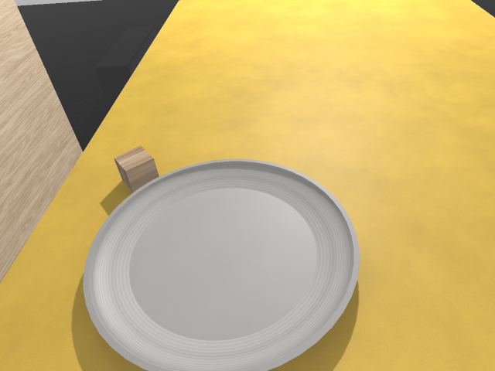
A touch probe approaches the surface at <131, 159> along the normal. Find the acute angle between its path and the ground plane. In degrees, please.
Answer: roughly 90 deg
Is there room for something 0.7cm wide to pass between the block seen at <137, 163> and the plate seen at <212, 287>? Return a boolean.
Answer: true
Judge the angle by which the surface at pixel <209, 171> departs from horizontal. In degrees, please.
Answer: roughly 28 deg
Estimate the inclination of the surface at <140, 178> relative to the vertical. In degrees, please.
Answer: roughly 0 deg
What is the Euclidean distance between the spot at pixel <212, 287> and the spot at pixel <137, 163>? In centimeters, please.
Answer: roughly 12.9cm
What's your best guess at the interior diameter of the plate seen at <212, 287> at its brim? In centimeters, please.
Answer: roughly 17.6cm
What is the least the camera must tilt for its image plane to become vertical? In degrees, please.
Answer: roughly 41 deg
